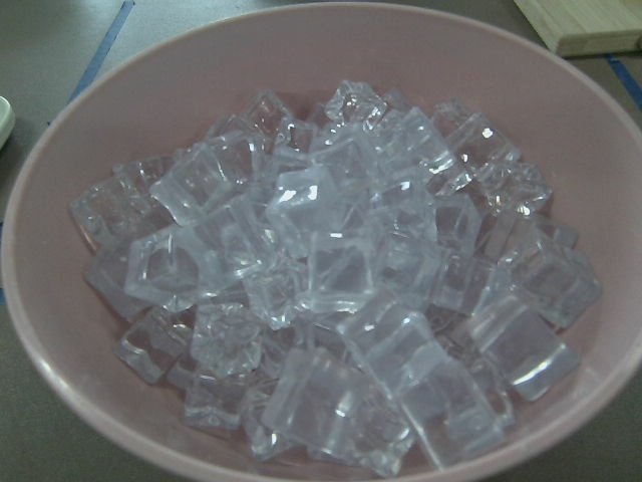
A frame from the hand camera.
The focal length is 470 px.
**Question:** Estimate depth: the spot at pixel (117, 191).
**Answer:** 0.178 metres

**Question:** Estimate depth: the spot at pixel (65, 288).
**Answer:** 0.150 metres

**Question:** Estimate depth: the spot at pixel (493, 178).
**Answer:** 0.196 metres

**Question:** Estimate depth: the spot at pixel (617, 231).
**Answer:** 0.153 metres

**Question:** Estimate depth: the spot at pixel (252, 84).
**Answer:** 0.220 metres

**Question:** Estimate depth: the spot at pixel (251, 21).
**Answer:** 0.208 metres

